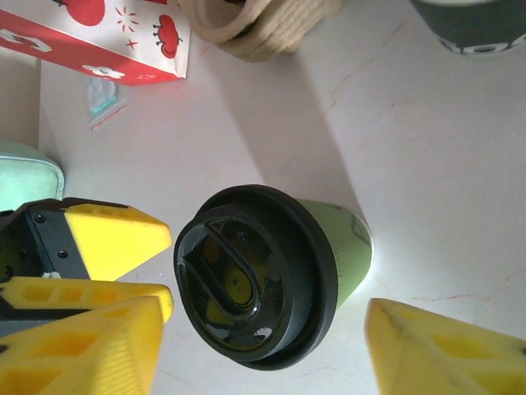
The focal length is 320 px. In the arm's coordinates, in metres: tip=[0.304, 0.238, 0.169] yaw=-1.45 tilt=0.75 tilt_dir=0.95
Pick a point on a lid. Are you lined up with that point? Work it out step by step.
Lid: pixel (247, 281)
Where the gripper would land if lowered vertically: (331, 280)
Gap right in the picture: about -0.036 m
Gap up in the picture: about -0.003 m
Picture right, in the arm's axes = (cos(yaw), sin(yaw)) = (cos(-1.45), sin(-1.45)) = (0.121, -0.993)
Picture up, in the arm's axes = (-sin(yaw), cos(yaw)) = (0.993, 0.121)
Move = gap right * picture right + gap up * picture up = -0.036 * (0.121, -0.993) + (-0.003) * (0.993, 0.121) = (-0.007, 0.035) m
Goal = tip + move = (0.304, 0.238) + (-0.007, 0.035) = (0.297, 0.273) m
Distance to move = sqrt((-0.007)^2 + 0.035^2) = 0.036 m
Lined up (within 0.02 m)? 0.036 >= 0.02, so no
